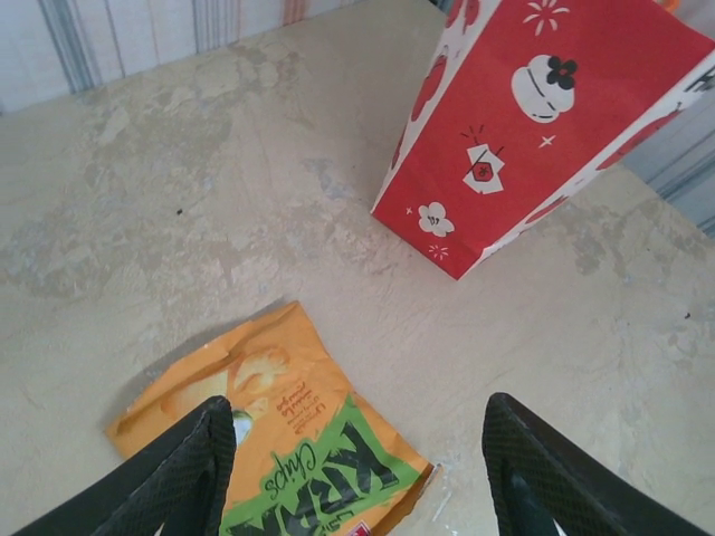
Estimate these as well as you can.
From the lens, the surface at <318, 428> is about 29.2cm away.
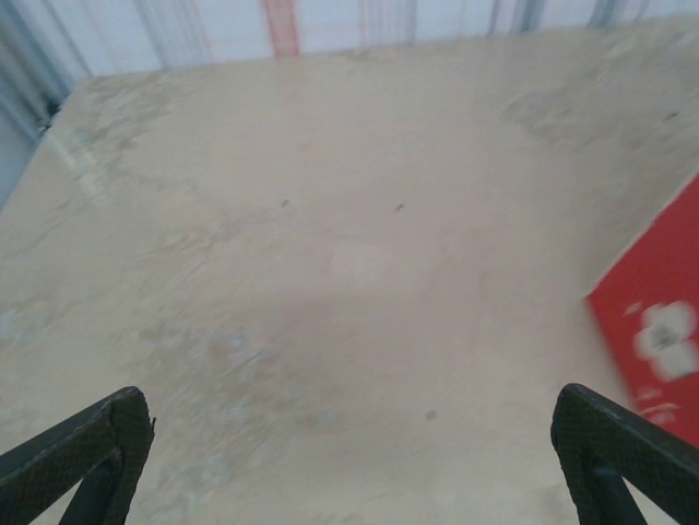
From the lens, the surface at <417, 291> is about 28.4cm away.
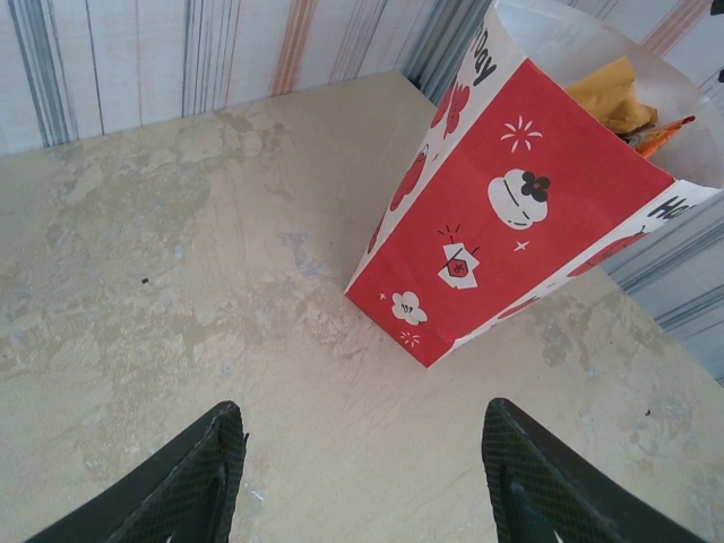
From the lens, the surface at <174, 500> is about 6.8cm away.
